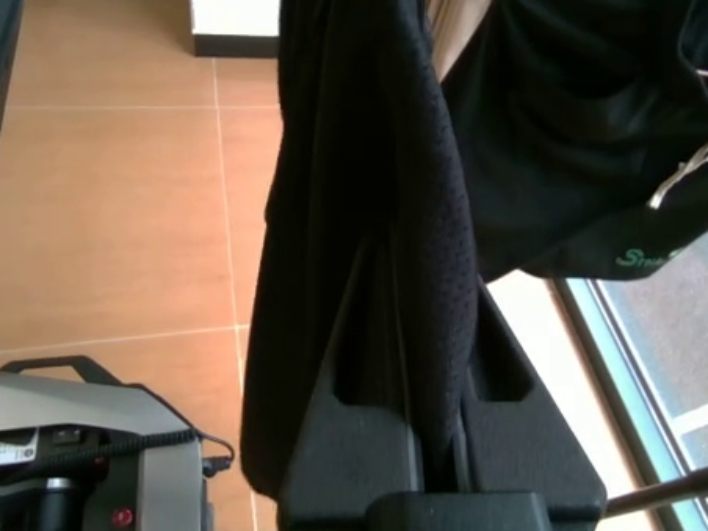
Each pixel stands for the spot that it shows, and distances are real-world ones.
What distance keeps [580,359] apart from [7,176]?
1.738 meters

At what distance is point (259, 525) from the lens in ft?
3.609

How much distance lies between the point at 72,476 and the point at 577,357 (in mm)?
1276

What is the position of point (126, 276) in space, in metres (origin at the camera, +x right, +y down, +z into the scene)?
(-0.607, 0.031, 1.354)

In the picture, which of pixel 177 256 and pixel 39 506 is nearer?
pixel 39 506

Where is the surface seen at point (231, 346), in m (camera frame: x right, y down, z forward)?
(-0.316, 0.210, 1.298)

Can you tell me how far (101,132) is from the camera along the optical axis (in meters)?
1.608

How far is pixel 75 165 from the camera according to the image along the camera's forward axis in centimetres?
152.3

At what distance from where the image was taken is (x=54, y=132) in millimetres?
1580

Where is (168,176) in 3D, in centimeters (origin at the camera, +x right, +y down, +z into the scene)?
(-57.0, -27.2, 156.1)

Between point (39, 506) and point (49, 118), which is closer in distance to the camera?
point (39, 506)

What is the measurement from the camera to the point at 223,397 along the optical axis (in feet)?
4.029

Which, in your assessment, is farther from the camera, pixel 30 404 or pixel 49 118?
pixel 49 118

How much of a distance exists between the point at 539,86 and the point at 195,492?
2.717ft

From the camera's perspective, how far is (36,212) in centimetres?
141.5

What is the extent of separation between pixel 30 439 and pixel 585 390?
1.322m

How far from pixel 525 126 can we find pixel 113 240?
3.923ft

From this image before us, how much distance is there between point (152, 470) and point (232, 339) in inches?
18.19

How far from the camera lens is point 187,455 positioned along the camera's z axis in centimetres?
90.3

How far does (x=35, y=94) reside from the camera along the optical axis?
165.1cm

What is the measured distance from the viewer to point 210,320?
1327mm
